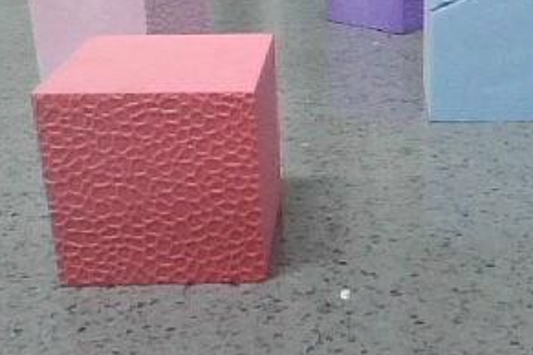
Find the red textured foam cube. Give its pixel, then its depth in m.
(156, 152), 0.249 m
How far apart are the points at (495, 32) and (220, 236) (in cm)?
16.9
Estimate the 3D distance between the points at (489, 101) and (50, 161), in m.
0.198
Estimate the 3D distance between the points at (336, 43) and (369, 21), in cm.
3.1
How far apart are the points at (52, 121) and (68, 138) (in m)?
0.006
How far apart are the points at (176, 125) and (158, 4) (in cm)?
18.5
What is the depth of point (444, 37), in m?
0.377
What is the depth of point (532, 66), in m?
0.381
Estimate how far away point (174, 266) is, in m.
0.262
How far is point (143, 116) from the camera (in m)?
0.245
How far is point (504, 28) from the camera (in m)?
0.374
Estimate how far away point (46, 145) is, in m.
0.247
